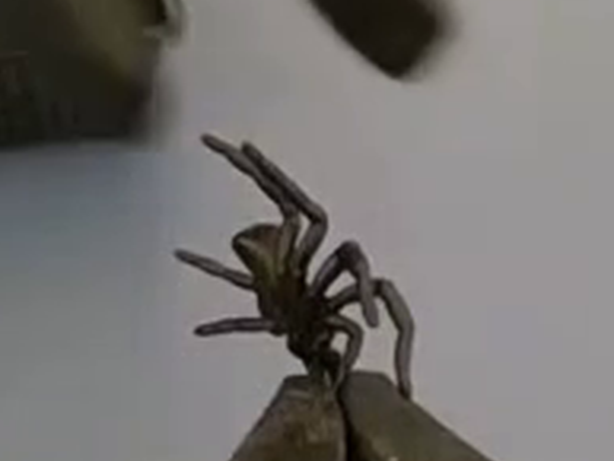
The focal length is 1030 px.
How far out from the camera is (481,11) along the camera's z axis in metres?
0.377

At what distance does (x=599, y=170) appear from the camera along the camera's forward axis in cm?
33.7

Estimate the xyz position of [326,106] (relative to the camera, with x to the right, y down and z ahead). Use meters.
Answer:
(0.006, -0.041, 0.344)

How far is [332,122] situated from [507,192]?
0.198 ft

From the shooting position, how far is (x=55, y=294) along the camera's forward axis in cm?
29.4

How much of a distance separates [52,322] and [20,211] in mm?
42

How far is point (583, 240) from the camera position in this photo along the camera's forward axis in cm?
32.0

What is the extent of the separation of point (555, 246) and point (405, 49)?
0.187 meters

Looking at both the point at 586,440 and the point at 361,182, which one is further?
the point at 361,182

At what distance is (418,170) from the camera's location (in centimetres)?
33.1

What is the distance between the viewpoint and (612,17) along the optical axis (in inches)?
14.94

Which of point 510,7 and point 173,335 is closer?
point 173,335

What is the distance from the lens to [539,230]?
0.320 m

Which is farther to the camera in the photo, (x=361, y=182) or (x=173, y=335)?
(x=361, y=182)

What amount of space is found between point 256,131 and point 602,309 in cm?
12.0

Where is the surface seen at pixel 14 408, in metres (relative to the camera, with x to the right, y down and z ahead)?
(-0.079, 0.048, 0.271)

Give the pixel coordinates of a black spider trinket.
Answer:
(297, 294)

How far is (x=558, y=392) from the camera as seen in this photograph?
0.288m
